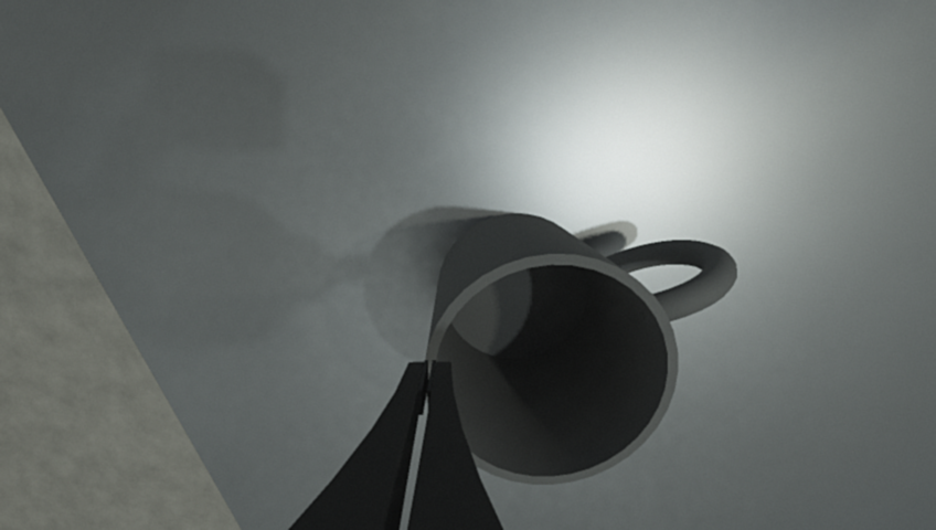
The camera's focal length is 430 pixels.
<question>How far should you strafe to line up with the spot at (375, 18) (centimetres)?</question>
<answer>left by 2.8</answer>
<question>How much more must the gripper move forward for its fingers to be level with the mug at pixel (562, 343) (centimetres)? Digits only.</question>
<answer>8.9</answer>
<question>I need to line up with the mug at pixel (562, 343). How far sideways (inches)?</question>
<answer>right by 2.2</answer>
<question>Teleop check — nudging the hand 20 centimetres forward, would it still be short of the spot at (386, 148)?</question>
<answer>No</answer>
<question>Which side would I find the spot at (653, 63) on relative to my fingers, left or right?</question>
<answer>right</answer>
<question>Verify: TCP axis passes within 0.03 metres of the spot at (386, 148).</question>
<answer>No</answer>
